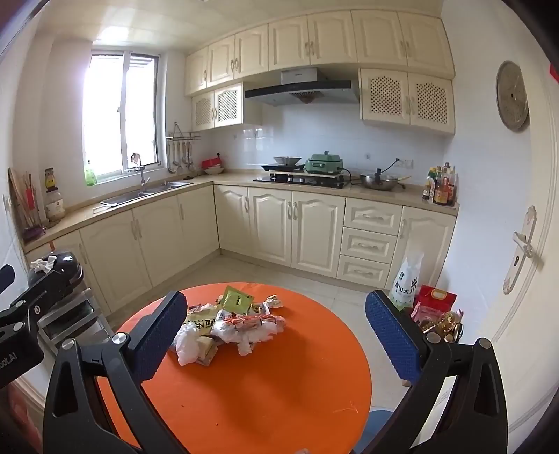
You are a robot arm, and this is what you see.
The point at (148, 295) or the point at (231, 333): which one is nearer the camera?
Answer: The point at (231, 333).
Which of the point at (120, 337) and the point at (247, 164) is at the greater distance from the camera?
Answer: The point at (247, 164).
How much extra depth does the point at (271, 181) have over the point at (456, 210)? (Unit: metres)
Answer: Around 0.731 meters.
How far does the point at (279, 310) lie from the point of view of this shot? (Unit: metres)
Answer: Around 0.530 meters.
What's the distance between the point at (231, 333) and the point at (271, 181)? (Unit: metres)
Answer: Around 1.583 meters.
Can you estimate how far the point at (148, 295) is from the point at (247, 164)? (Unit: metres)
Answer: Around 1.803 meters.
